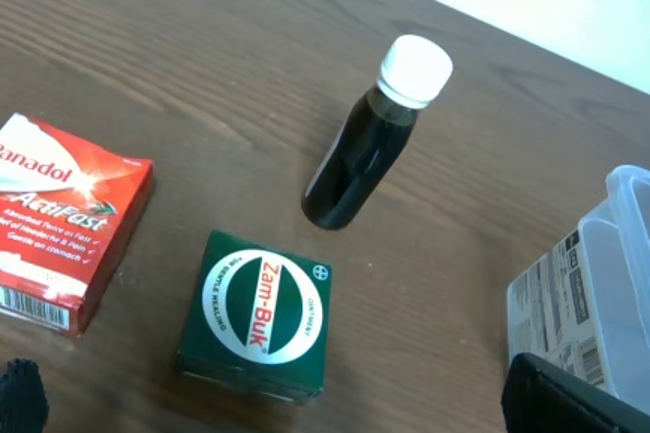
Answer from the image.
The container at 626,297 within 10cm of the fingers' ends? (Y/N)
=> N.
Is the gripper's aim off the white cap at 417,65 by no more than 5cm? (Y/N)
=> N.
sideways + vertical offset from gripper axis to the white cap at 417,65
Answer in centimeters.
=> 7.0 to the right and 3.5 up
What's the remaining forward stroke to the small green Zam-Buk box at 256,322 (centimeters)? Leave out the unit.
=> 9.7
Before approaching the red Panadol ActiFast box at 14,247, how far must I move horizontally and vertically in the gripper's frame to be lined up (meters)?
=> 0.098 to the left and 0.026 down
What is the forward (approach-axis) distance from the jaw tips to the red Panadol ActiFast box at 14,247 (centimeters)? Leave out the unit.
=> 9.6
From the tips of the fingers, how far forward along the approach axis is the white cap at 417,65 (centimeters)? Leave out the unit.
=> 15.4
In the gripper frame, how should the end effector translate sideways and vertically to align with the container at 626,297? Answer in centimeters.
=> 15.9 to the right and 5.3 down
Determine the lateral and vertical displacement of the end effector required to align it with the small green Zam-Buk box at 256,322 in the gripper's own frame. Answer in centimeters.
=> 0.1 to the left and 6.4 down
